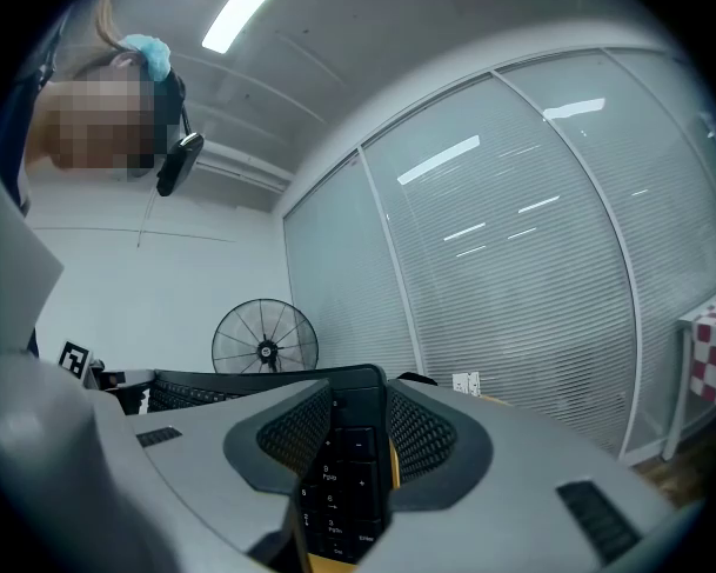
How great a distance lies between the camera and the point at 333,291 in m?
1.248

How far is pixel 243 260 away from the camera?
157.3 cm

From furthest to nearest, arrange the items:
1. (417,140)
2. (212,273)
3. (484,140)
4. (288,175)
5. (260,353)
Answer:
(288,175)
(212,273)
(260,353)
(417,140)
(484,140)

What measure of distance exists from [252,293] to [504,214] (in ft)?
6.223

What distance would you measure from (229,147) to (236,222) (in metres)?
0.758

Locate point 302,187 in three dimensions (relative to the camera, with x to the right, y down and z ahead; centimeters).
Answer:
(-52.5, -93.6, 152.4)

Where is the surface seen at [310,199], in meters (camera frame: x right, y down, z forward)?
(-0.413, -0.761, 1.442)

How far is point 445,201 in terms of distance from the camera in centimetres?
74.3

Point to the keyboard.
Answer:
[345,459]

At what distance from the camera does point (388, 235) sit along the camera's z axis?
95.0 cm

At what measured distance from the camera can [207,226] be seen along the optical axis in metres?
1.384

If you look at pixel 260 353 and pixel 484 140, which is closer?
pixel 484 140

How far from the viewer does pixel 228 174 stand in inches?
56.35

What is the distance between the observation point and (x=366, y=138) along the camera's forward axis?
1.034m

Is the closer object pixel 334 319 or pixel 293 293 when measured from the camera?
pixel 334 319

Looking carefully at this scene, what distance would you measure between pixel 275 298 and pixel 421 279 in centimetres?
141.7

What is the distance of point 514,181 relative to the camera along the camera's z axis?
1.746ft

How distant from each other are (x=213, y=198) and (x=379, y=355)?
219.8 centimetres
